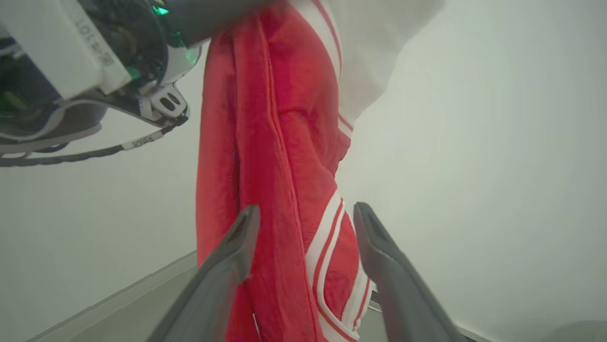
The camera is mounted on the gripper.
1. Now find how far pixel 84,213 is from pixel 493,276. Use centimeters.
98.4 centimeters.
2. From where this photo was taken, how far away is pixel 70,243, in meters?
0.563 meters.
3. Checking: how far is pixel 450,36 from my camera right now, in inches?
17.3 inches.
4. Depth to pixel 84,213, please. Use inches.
22.1 inches.
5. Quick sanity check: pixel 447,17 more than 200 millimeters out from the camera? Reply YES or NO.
YES.
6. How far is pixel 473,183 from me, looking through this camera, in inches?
19.2 inches.
